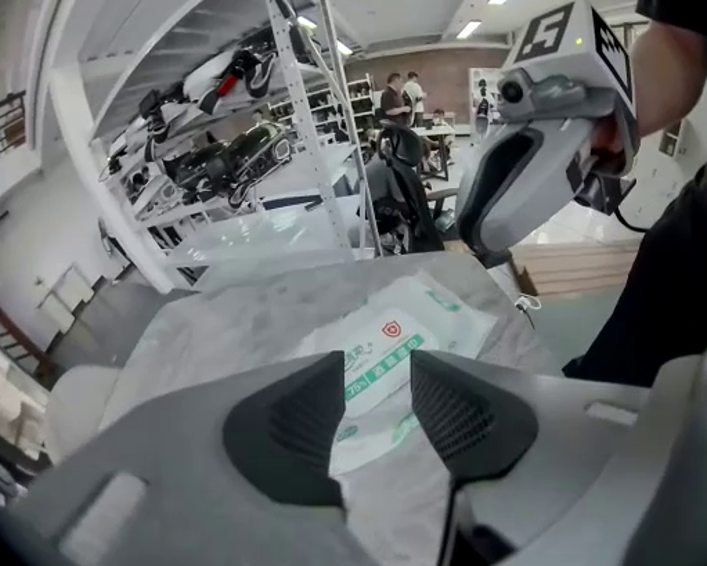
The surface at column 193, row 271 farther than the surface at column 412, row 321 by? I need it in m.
Depth difference is 2.22 m.
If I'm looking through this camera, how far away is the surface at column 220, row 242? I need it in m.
Estimated at 1.52 m.
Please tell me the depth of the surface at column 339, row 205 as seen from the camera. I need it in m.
The camera is 1.39 m from the surface at column 339, row 205.
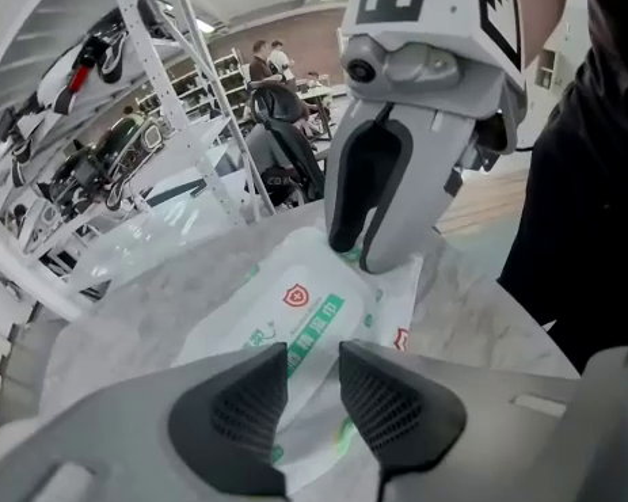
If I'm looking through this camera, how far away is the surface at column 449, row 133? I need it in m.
Estimated at 0.07 m.
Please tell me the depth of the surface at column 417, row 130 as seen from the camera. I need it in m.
The camera is 0.09 m from the surface at column 417, row 130.
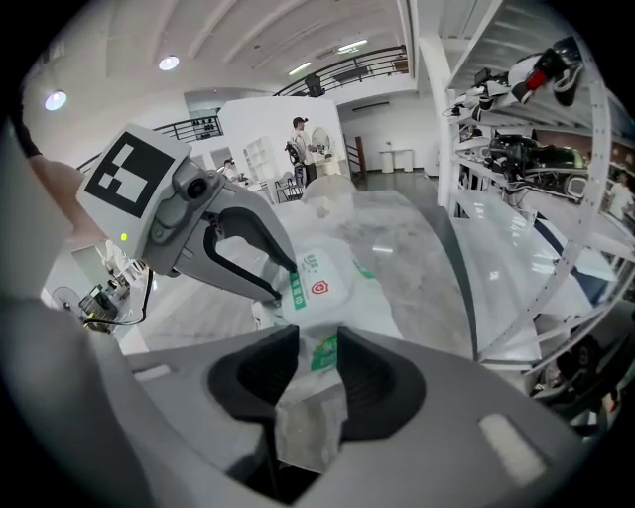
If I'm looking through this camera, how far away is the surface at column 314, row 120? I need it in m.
Estimated at 2.69 m.
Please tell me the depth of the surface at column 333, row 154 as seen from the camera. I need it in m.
The camera is 2.98 m from the surface at column 333, row 154.
